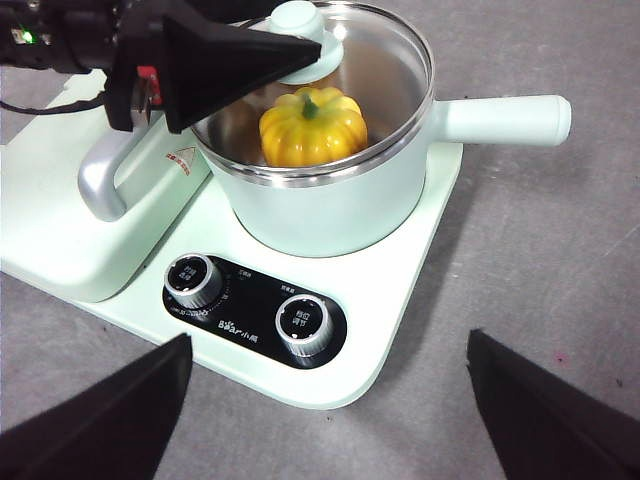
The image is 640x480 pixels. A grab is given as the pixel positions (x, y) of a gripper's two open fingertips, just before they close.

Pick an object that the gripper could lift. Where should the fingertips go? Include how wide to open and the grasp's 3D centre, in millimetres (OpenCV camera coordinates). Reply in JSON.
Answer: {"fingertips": [[250, 349], [363, 310]], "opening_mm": 75, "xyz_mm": [-13, 57, 283]}

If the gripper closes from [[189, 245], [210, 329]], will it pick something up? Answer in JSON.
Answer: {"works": true}

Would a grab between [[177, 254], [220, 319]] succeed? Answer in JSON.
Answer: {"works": true}

